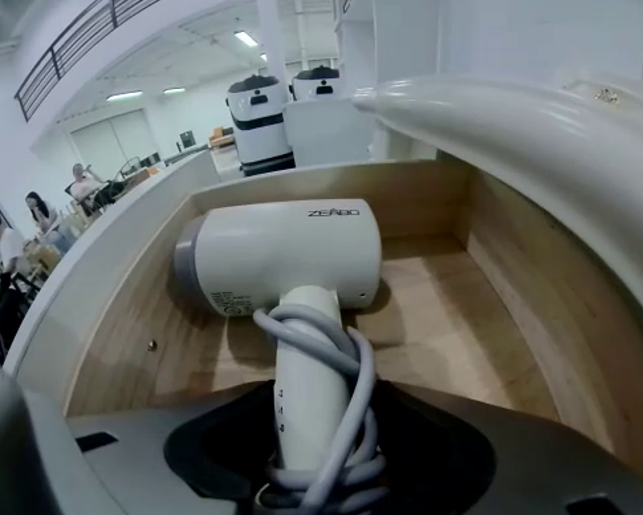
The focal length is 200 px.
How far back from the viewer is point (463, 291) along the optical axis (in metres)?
0.145

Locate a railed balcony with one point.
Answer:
[112, 9]

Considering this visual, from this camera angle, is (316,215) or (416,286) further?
(416,286)

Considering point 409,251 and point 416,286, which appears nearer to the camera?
point 416,286

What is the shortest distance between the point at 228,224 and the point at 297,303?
0.062 metres

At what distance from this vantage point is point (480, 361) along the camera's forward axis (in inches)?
4.09

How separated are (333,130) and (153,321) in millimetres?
840

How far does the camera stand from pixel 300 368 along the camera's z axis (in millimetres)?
81

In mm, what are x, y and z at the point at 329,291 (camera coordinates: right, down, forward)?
(4, 19, 109)

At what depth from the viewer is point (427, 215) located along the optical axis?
18.1 cm

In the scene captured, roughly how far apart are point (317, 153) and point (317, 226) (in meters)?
0.796

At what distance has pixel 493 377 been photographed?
94 millimetres

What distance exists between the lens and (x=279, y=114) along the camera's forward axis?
5.702ft

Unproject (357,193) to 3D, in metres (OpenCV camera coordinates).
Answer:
(0.030, -0.056, 0.168)

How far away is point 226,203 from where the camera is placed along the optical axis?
0.168m

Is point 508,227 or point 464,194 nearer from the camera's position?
point 508,227

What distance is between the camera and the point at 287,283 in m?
0.108

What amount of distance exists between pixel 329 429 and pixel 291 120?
87.8 cm
